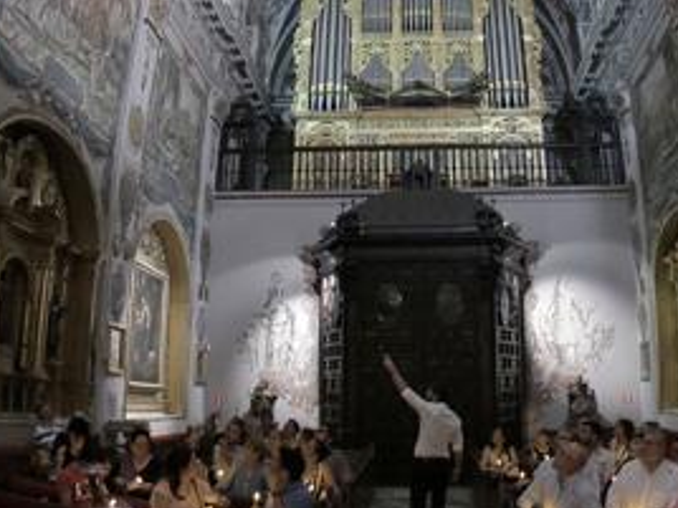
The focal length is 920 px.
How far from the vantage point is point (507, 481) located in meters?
8.43

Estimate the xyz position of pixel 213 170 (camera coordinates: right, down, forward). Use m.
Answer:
(-2.25, -1.52, 16.69)

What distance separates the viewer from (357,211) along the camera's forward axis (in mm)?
14902

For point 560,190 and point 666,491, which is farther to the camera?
point 560,190

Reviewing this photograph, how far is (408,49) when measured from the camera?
19.1 metres

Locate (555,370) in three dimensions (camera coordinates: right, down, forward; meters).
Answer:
(3.85, 2.06, 16.36)

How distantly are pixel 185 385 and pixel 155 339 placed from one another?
1.04 meters

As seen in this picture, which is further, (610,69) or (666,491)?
(610,69)

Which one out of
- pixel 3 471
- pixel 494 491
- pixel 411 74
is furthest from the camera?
pixel 411 74

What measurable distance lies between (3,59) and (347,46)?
1060 centimetres

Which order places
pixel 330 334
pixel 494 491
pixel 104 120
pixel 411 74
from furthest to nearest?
pixel 411 74
pixel 330 334
pixel 104 120
pixel 494 491

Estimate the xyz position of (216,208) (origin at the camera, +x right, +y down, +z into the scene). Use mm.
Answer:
(-2257, -856, 17173)

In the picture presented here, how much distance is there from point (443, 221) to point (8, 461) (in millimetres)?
7930

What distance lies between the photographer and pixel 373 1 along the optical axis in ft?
64.2

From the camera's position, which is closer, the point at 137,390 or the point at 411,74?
the point at 137,390

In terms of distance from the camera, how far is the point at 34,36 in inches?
394

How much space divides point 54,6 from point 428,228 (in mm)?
6707

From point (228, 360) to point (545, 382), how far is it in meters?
5.66

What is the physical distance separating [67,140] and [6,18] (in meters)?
1.76

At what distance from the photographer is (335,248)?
48.7ft

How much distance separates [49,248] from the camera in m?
11.1

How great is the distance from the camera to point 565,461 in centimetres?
569

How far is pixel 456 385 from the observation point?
1424 cm
